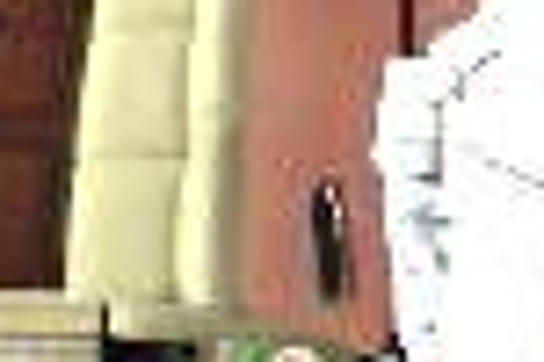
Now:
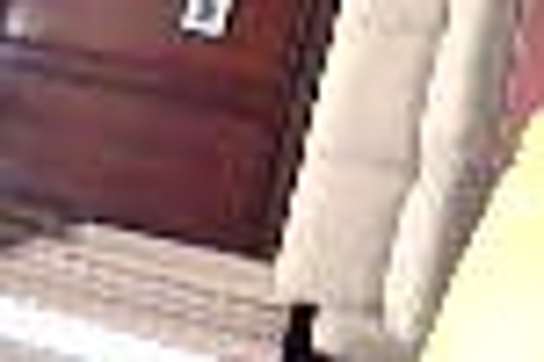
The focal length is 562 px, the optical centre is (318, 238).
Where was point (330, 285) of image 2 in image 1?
[122, 279]
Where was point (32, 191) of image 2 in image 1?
out of view
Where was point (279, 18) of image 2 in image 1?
[40, 42]
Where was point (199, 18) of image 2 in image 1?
out of view
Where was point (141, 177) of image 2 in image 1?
out of view
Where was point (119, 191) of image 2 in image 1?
out of view
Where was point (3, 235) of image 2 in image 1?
out of view
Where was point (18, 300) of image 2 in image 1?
out of view
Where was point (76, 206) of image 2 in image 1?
out of view
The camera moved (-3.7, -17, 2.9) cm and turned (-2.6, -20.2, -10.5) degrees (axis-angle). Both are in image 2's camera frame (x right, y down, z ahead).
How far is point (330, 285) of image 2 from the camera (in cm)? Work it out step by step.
In image 1: (122, 279)
Lens distortion: too large to triangulate
Depth by eye ≈ 205.2 cm
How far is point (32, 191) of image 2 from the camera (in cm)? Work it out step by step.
In image 1: out of view, so can't triangulate
Depth by eye ≈ 374.1 cm
